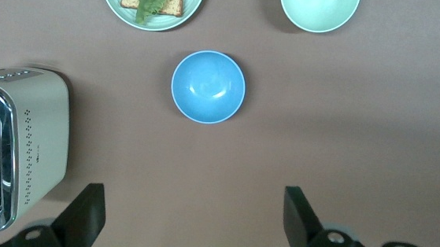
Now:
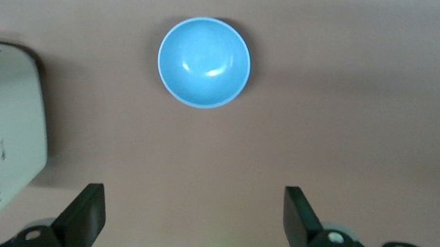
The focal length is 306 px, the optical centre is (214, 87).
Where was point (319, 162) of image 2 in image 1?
[303, 177]
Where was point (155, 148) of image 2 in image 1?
[162, 163]
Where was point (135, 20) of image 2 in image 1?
[153, 53]
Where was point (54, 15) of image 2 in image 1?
[88, 47]
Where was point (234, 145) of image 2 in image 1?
[231, 161]
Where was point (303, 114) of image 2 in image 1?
[289, 134]
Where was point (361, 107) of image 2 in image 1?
[336, 128]
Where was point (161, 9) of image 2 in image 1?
[175, 45]
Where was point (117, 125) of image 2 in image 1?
[131, 141]
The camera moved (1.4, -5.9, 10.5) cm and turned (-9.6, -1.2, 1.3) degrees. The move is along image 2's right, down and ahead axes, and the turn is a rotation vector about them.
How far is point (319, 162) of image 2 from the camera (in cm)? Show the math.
Match in image 1: (303, 177)
Lens distortion: small
Without the rotation = (303, 177) rotated by (9.6, 1.2, -1.3) degrees = (308, 122)
Shift in y = 122 − 162 = -40 px
Pixels from centre = 122 − 87 = 35 px
Depth = (focal length × move down − pixels from centre × move ahead) ÷ shift = (306 × (-5.9) − 35 × 10.5) ÷ (-40) = (-1805.4 − 367.5) ÷ (-40) = -2172.9 ÷ (-40) = 54.3 cm
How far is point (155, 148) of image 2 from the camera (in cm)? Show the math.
Match in image 1: (162, 163)
Lens distortion: small
Without the rotation = (162, 163) rotated by (9.6, 1.2, -1.3) degrees = (171, 111)
Shift in y = 111 − 148 = -37 px
Pixels from centre = 111 − 87 = 24 px
Depth = (focal length × move down − pixels from centre × move ahead) ÷ shift = (306 × (-5.9) − 24 × 10.5) ÷ (-37) = (-1805.4 − 252) ÷ (-37) = -2057.4 ÷ (-37) = 55.6 cm
